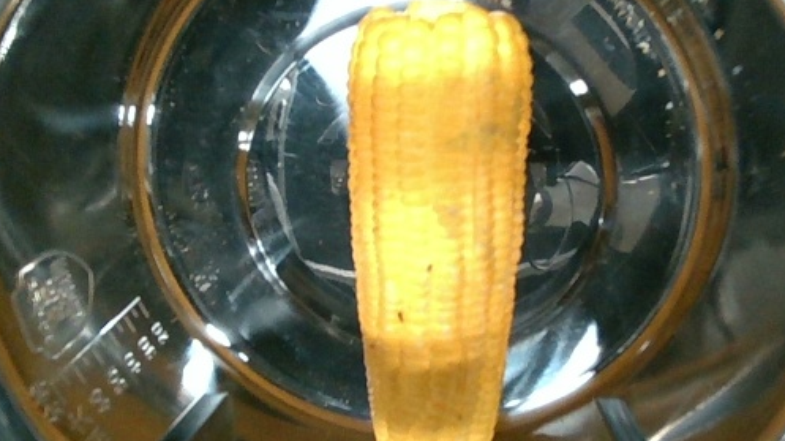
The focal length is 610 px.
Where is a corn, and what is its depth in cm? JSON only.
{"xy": [436, 301], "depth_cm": 16.6}
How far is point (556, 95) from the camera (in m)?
0.21
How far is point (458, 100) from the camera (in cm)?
15.0
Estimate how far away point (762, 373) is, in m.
0.16
